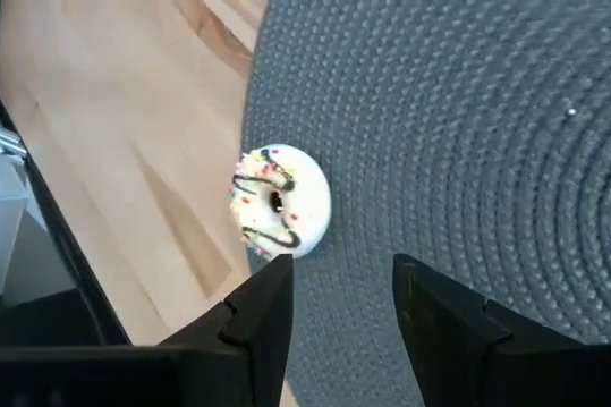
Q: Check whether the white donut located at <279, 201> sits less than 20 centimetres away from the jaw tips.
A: Yes.
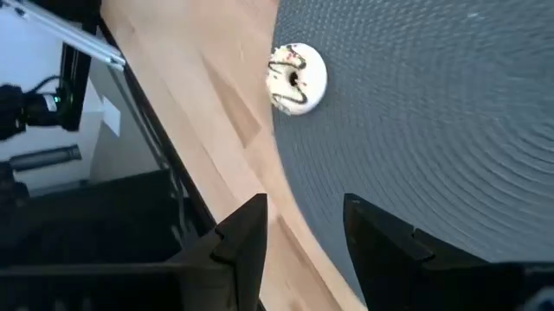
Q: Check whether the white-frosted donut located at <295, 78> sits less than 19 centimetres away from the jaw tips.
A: Yes.
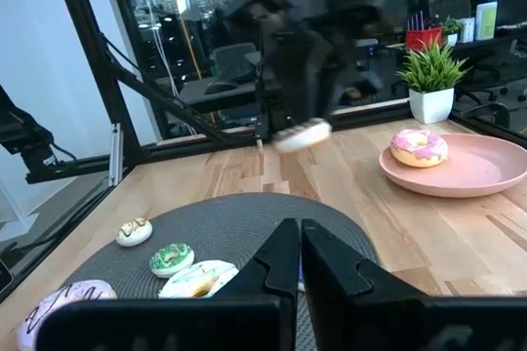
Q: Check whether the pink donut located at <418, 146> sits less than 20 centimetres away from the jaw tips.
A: No.
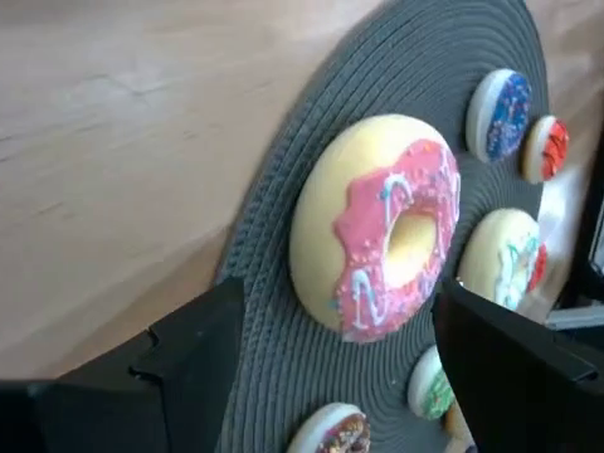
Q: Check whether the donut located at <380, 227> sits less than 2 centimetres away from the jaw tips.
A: No.
